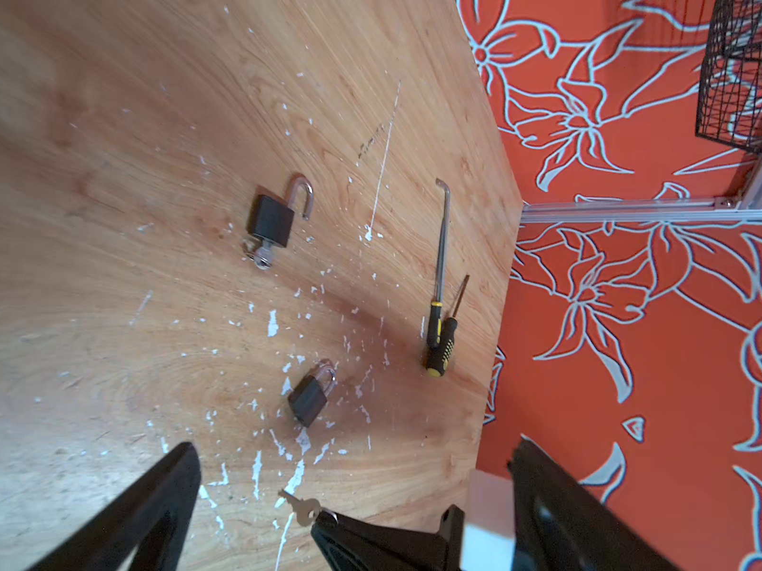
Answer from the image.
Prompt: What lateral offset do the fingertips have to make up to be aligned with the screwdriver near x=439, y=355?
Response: Right by 5.0 in

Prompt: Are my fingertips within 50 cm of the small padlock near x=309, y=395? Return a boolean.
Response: True

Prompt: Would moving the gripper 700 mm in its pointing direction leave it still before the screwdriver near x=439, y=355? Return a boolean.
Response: False

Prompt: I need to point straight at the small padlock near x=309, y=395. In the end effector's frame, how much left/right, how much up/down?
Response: Left by 1.4 in, then down by 4.9 in

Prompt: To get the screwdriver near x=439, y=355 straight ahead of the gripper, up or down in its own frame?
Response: Down

